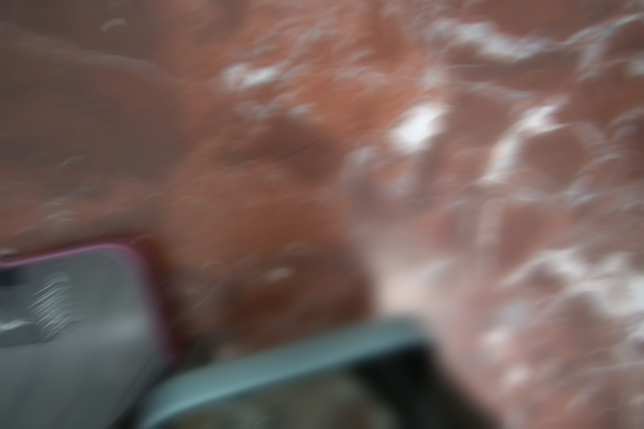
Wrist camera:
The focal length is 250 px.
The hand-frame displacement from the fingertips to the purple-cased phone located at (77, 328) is 8.5 centimetres left, 0.8 centimetres up and 0.3 centimetres forward.
